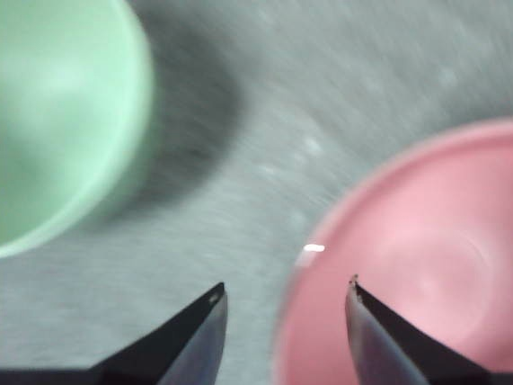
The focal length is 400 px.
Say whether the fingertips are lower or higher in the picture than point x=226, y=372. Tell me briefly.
The fingertips are higher in the picture.
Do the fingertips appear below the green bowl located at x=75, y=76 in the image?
Yes.
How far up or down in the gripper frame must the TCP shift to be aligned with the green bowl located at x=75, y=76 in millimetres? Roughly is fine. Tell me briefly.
61 mm up relative to the gripper axis.
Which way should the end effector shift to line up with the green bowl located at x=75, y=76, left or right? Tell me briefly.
Left for the green bowl located at x=75, y=76.
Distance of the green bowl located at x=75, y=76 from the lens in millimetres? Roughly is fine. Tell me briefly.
Depth: 247 mm.
